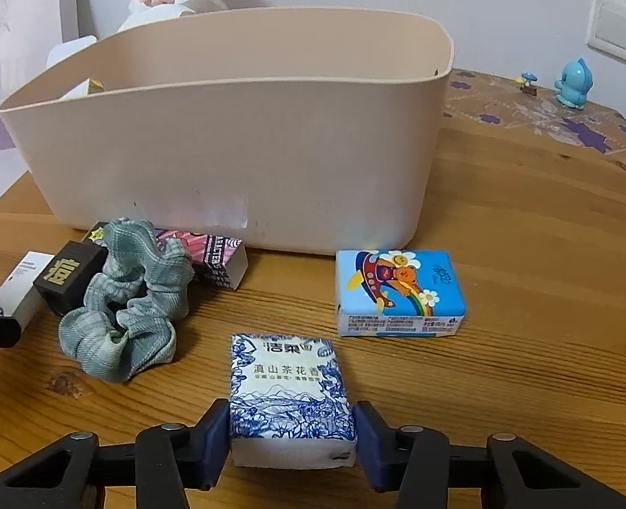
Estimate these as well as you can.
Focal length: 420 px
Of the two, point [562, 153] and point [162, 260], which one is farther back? point [562, 153]
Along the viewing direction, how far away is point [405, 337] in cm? 21.8
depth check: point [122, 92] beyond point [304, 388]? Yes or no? yes
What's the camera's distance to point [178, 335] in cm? 22.3
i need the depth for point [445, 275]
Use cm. 21.9
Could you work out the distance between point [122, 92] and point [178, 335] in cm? 13.5
